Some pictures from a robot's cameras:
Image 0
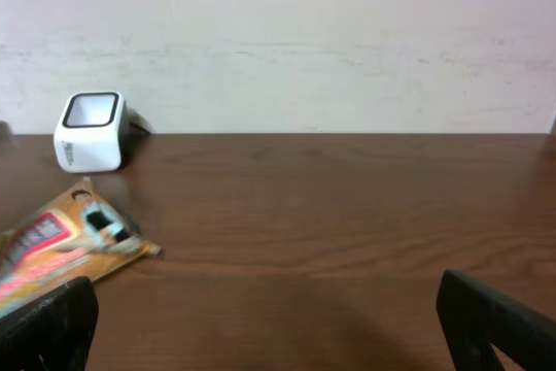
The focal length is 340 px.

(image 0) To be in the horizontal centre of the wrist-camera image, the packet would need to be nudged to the right.
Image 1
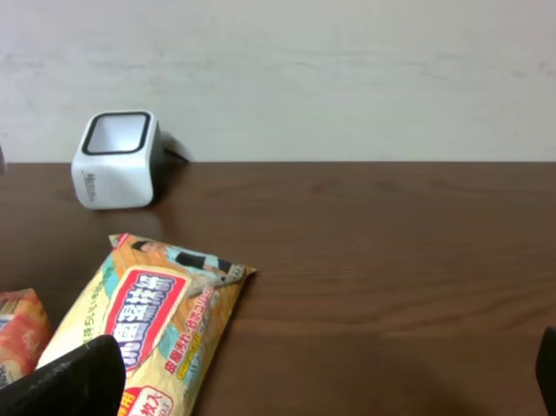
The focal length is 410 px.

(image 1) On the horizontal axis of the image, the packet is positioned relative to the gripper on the left.
